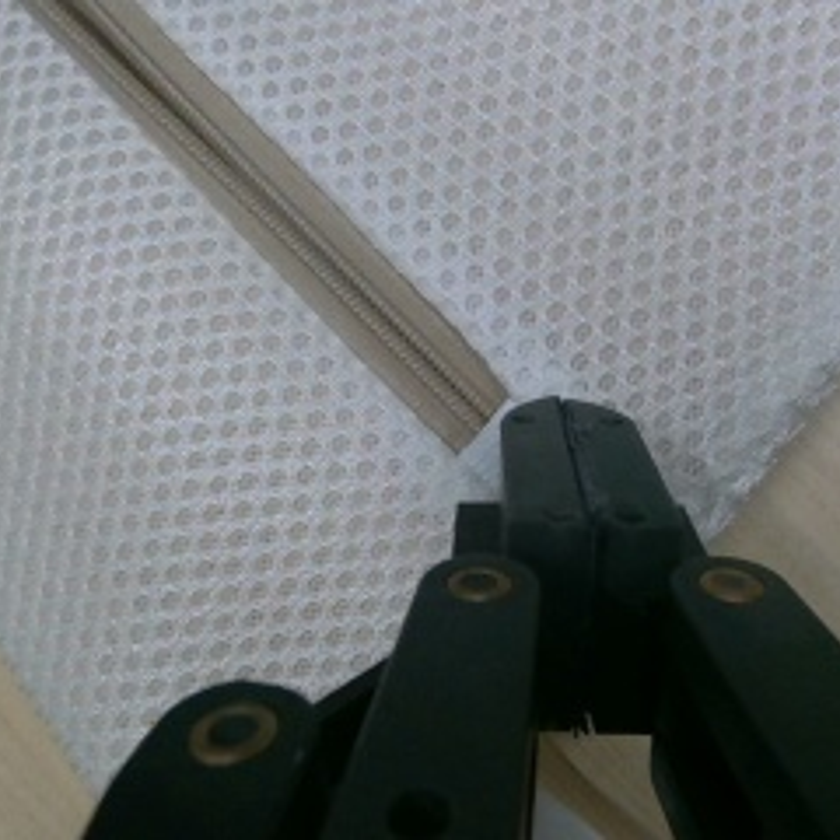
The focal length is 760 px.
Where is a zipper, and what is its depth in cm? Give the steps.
Position in the image: (278, 225)
Edge pixels: (238, 230), (301, 169)
Size in the image = √((301 − 238)² + (230 − 169)²) = 88 px
True size ≈ 1.4 cm
Depth = focal length × true size ÷ size in the image = 760 × 1.4 ÷ 88 = 12.1 cm
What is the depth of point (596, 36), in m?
0.118
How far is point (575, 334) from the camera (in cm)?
11.3
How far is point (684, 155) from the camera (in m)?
0.114
